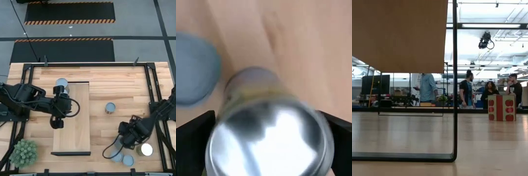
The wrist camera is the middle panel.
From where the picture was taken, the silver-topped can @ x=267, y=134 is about eight centimetres away.
